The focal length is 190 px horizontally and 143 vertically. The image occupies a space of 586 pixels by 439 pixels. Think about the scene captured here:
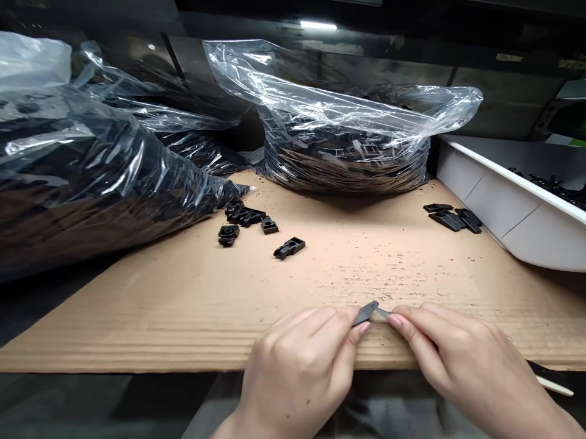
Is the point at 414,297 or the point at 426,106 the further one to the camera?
the point at 426,106

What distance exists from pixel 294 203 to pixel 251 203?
0.233 feet

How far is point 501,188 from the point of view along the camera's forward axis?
208 mm

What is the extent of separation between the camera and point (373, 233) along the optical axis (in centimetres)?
26.5

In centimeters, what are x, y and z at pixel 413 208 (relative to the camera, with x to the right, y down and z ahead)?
(21.1, -2.6, 30.6)

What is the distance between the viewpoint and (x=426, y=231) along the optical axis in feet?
0.831

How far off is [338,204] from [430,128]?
20.1cm

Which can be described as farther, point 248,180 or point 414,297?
point 248,180

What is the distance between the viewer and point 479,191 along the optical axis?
25.2cm

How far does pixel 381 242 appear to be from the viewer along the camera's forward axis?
0.250 m

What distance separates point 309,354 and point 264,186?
36.3 centimetres

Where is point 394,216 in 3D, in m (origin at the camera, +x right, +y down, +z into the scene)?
(0.165, -0.006, 0.293)

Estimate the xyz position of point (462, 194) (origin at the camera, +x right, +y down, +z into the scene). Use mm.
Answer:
(316, -63, 296)

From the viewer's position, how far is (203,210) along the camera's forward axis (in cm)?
31.5

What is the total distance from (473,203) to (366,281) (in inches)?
10.61

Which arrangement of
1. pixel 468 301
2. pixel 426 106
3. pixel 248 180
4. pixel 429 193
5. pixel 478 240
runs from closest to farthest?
1. pixel 468 301
2. pixel 478 240
3. pixel 426 106
4. pixel 429 193
5. pixel 248 180

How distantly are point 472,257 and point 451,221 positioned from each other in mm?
84

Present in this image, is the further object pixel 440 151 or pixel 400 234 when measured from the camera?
pixel 440 151

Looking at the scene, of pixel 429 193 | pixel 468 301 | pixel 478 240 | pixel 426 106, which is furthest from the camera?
pixel 429 193

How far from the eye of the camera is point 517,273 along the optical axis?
0.569 feet

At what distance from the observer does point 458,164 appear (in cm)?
31.4

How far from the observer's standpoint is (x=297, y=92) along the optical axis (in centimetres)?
20.3

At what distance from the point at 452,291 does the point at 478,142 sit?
524 mm
